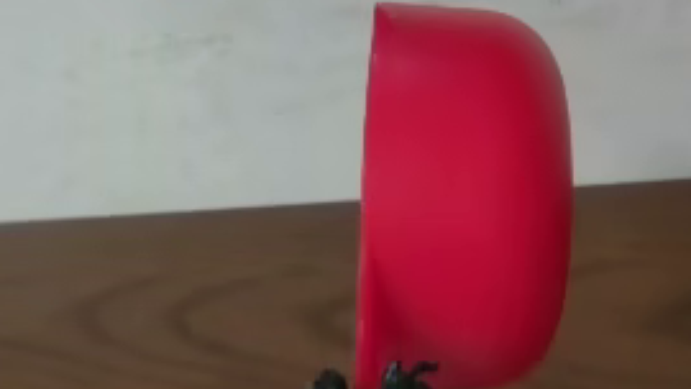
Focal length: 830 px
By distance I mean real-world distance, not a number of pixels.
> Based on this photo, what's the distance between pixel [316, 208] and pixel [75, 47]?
It's about 20.4 cm.
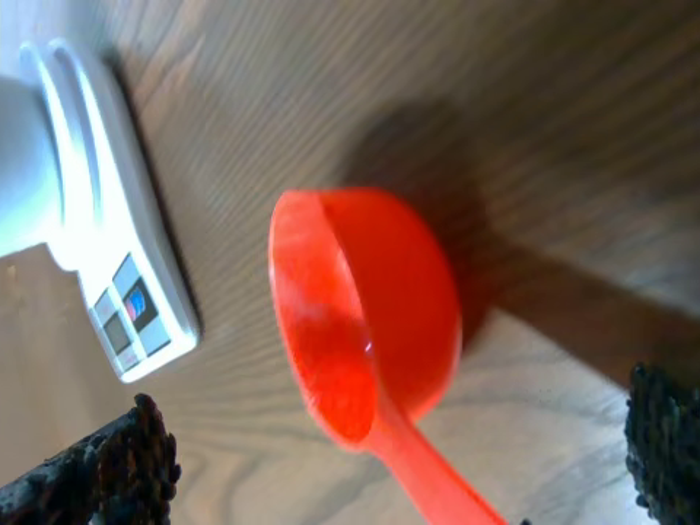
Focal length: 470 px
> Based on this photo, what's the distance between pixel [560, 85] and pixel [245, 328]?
It's about 17.4 cm.
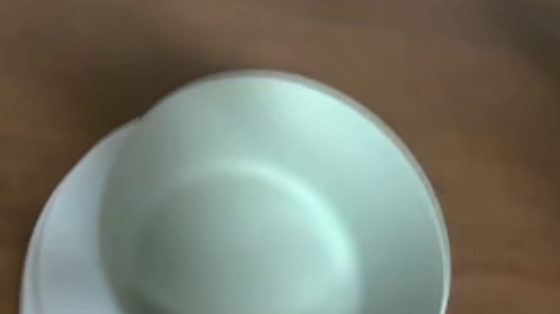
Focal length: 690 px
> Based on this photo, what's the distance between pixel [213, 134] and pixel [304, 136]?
It's about 3.5 cm.
